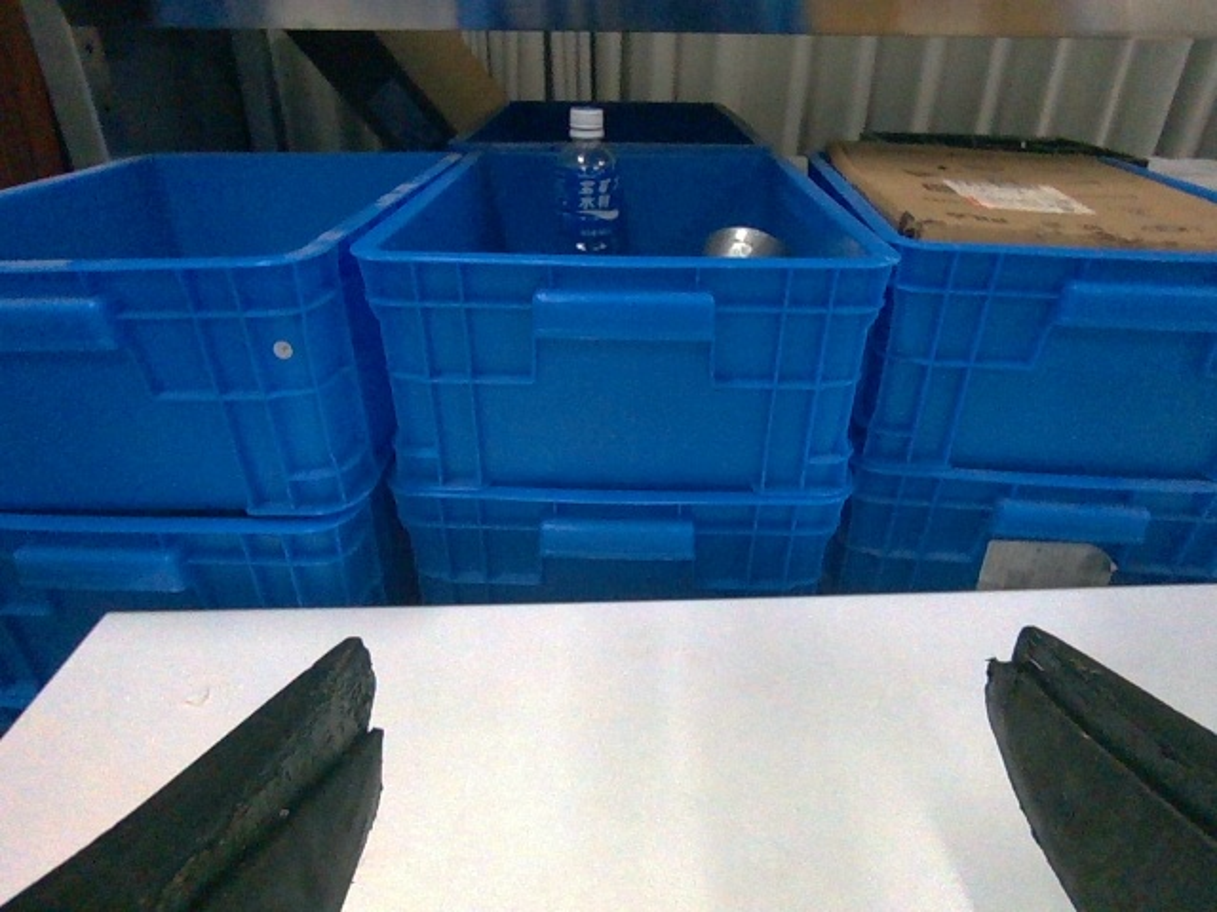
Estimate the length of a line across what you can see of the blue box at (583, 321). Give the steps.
Actual size ≈ 28.8 cm
Edge pixels: (381, 321), (871, 321)
Size in the image = 871 - 381 = 490 px
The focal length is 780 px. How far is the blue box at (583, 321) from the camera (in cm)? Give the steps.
Distance = focal length × actual size / size in the image = 780 × 28.8 / 490 = 45.8 cm
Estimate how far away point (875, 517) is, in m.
0.569
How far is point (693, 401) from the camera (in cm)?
47.8
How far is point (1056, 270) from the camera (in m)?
0.468
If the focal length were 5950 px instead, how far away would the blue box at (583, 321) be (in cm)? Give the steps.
Distance = focal length × actual size / size in the image = 5950 × 28.8 / 490 = 349.7 cm
